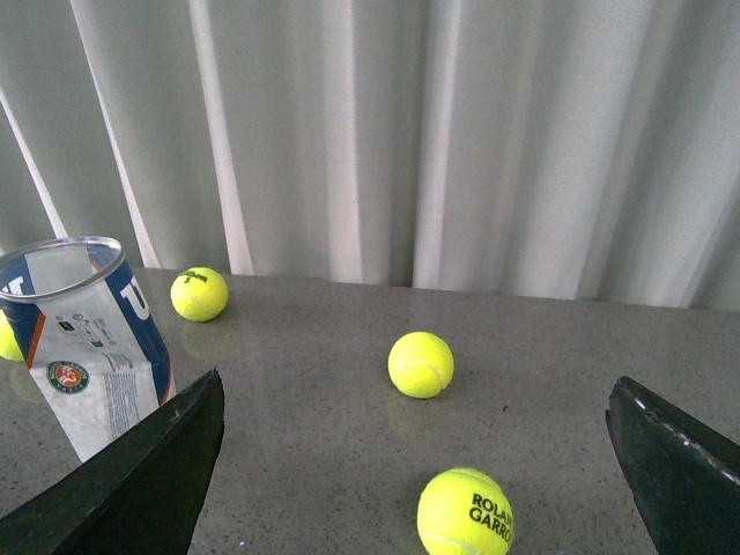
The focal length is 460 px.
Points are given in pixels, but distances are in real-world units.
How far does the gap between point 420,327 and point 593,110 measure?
32.6 cm

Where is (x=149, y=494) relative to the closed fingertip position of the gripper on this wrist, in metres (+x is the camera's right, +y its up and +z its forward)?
(-0.043, -0.011, -0.027)

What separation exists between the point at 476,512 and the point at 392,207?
1.413 ft

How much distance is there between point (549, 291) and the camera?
662 millimetres

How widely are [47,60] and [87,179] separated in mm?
160

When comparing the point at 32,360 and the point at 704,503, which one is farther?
the point at 32,360

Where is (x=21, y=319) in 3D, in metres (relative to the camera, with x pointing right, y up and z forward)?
(-0.194, -0.020, 0.253)

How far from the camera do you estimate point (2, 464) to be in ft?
1.349

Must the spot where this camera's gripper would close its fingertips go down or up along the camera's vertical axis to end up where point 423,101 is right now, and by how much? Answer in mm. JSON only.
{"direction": "up", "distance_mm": 246}

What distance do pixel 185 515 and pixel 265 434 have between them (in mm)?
374

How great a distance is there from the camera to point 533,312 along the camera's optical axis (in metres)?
0.626

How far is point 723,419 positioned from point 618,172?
0.306 m

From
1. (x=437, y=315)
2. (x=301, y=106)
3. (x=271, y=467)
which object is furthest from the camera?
(x=437, y=315)

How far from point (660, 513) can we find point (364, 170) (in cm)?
54.1

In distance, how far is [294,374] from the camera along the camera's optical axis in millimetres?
512

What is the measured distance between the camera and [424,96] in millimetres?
558

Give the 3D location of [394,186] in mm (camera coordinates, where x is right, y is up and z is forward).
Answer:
(33, 132, 631)

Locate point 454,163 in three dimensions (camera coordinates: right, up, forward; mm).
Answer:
(104, 148, 570)

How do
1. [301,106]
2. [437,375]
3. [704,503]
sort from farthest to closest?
[301,106], [437,375], [704,503]

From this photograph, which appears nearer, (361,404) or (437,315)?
(361,404)

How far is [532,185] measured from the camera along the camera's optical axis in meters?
0.604

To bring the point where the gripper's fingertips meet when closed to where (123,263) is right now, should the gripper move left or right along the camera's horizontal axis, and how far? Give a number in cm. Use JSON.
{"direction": "left", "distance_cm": 15.3}

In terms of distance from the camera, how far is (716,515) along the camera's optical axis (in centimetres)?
7.2

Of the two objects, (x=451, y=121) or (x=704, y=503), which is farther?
(x=451, y=121)

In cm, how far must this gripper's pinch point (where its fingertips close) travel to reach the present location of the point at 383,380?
41.0

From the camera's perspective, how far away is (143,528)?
0.239 feet

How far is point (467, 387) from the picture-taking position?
1.624ft
